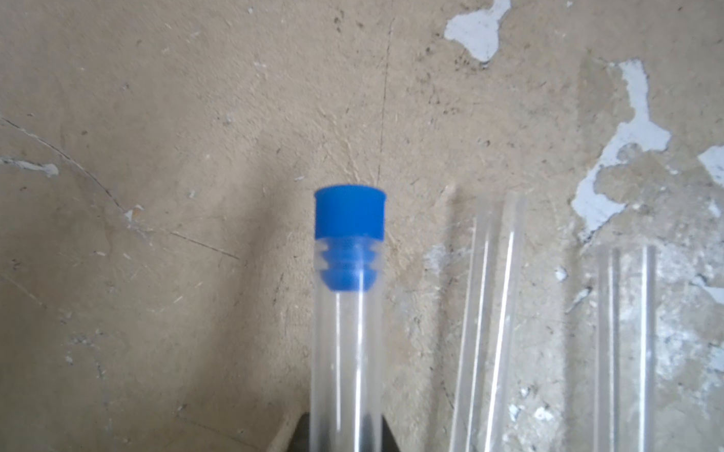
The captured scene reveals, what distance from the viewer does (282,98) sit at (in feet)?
0.419

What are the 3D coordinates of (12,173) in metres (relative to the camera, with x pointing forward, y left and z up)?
(0.118, 0.127, 0.018)

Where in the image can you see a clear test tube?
(346, 361)

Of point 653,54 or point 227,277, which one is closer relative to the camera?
point 227,277

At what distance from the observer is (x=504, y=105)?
132 millimetres

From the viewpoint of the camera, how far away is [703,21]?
14.2 centimetres

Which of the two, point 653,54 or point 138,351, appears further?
point 653,54

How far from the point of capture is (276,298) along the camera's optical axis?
116 mm

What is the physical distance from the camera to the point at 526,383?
0.116m

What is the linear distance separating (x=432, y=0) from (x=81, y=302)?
16.4cm

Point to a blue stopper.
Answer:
(348,224)

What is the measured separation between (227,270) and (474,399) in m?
0.092

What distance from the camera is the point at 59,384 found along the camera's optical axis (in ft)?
0.352

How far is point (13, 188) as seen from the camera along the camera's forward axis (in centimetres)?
11.7

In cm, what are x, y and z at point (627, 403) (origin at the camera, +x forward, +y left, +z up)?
(11.7, -8.7, -5.5)

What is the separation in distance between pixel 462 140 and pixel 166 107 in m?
0.109

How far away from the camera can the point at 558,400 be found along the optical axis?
0.116m

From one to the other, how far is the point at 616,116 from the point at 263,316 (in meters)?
0.144
